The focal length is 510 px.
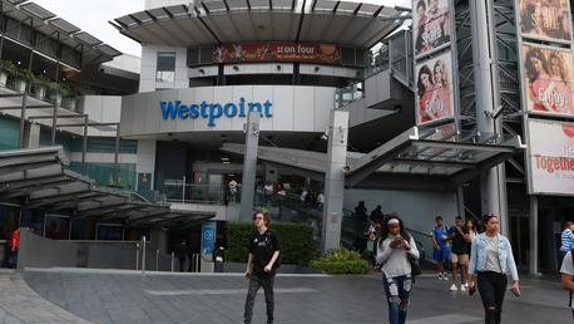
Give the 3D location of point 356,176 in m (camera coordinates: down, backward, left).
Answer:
(0.55, -19.45, -2.63)

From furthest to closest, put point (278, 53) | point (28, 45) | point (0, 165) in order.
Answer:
point (278, 53), point (28, 45), point (0, 165)

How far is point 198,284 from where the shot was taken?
495 inches

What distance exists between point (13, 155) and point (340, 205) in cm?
1129

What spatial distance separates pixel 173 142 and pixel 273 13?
1124cm

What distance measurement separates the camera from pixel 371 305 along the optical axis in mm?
10278

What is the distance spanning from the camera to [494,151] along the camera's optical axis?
18167mm

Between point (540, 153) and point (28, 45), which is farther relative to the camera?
point (28, 45)

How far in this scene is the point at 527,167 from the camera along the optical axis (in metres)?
20.7

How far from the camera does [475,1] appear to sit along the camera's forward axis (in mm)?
21310

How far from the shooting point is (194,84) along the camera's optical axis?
3688 cm

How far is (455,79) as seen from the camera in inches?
862

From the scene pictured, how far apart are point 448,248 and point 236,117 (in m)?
18.1

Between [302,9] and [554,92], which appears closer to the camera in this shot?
[554,92]

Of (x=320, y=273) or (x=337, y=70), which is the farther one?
(x=337, y=70)

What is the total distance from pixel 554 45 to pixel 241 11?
17727 mm

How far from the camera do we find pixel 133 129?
33.5 m

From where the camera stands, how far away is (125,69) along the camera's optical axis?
38.7 m

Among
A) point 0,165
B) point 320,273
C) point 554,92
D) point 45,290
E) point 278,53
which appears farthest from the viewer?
point 278,53

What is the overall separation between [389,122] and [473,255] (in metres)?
23.6

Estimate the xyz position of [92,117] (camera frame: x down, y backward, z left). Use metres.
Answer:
(-2.95, -33.20, 12.90)

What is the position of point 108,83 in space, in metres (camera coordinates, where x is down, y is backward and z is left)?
(-6.16, -39.52, 14.05)

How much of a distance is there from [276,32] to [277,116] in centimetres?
677
